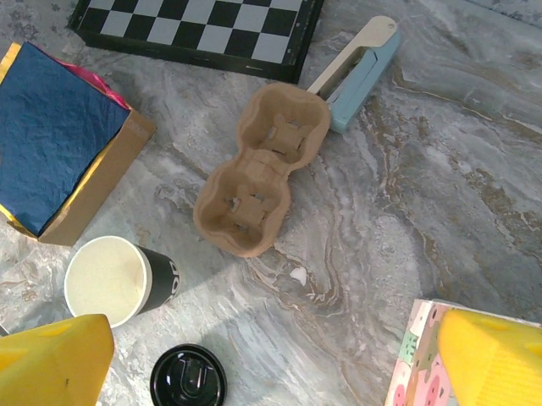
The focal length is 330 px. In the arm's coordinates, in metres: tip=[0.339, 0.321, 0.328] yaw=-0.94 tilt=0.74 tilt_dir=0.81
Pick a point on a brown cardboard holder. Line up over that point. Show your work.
Brown cardboard holder: pixel (243, 200)
Where the gripper would land: (318, 305)
Error right in the picture ~ -0.087 m
Error up in the picture ~ 0.130 m
Picture right, in the arm's axes = (cos(yaw), sin(yaw)) = (cos(-0.94), sin(-0.94)) = (0.590, -0.808)
Picture up, in the arm's axes = (-sin(yaw), cos(yaw)) = (0.808, 0.590)
Move = error right * picture right + error up * picture up = -0.087 * (0.590, -0.808) + 0.130 * (0.808, 0.590) = (0.054, 0.147) m
Goal = tip + move = (0.339, 0.321) + (0.054, 0.147) = (0.393, 0.468) m
Distance to move = sqrt(0.054**2 + 0.147**2) = 0.157 m
Lined up already (within 0.02 m)? 0.157 >= 0.02, so no
